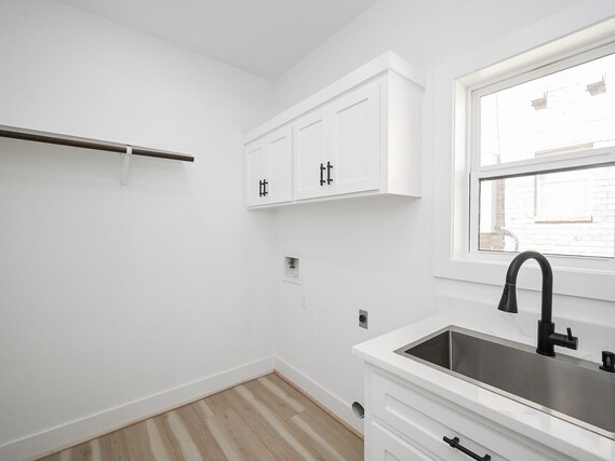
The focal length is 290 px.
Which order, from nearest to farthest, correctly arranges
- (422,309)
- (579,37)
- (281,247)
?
(579,37) < (422,309) < (281,247)

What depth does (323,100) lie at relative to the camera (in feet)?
5.57

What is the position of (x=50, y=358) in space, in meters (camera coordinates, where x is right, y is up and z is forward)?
(-1.62, -0.81, 1.80)

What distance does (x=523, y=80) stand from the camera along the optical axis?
1.38 m

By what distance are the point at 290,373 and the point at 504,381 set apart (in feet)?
5.95

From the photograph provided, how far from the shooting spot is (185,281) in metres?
2.30

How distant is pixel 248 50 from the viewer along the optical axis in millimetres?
2305

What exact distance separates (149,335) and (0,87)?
1.78 metres

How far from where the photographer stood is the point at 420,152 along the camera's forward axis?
1.59 metres

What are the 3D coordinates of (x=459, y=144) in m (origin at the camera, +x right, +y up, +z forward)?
(0.77, 0.44, 1.50)

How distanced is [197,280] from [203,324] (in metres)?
0.38

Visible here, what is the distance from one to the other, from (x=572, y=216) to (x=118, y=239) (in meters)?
2.56

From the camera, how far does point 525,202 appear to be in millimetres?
1395

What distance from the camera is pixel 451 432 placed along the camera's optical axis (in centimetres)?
90

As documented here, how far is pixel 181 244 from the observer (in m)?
2.28

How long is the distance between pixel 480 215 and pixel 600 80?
2.23 feet

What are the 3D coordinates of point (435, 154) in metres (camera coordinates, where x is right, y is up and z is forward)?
(0.66, 0.39, 1.53)

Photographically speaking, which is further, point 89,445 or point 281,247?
point 281,247

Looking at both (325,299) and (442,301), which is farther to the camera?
(325,299)

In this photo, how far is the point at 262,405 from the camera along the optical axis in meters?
2.25

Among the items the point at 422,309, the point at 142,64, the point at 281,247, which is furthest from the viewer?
the point at 281,247

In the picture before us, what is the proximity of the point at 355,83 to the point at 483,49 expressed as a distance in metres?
0.58

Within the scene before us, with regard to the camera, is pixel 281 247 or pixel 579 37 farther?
pixel 281 247
